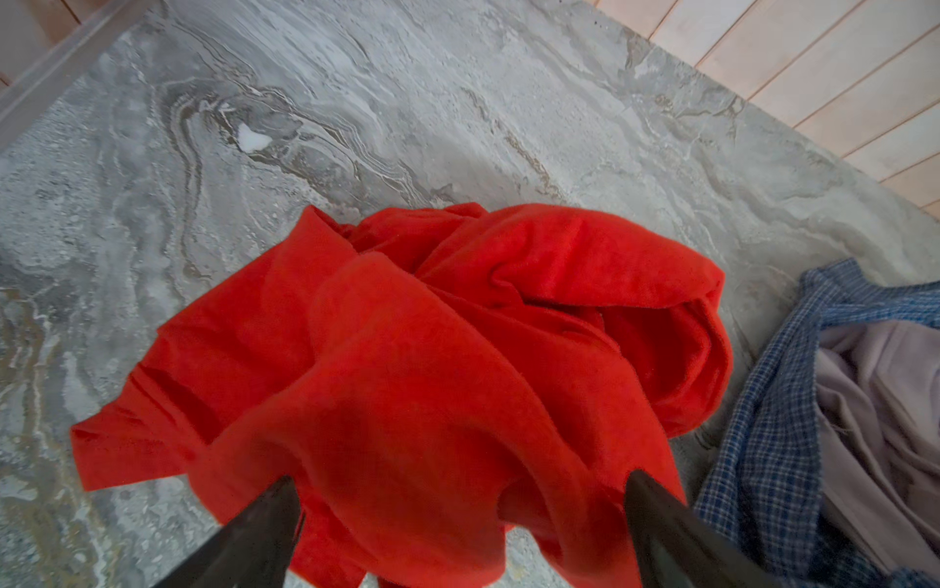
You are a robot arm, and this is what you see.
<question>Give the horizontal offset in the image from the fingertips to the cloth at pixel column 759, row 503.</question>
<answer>That's 6.8 inches to the right.</answer>
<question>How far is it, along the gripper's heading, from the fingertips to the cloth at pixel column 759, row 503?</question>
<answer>It's 2.3 inches.</answer>
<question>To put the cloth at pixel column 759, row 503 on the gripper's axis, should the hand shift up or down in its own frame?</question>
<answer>Go down.</answer>
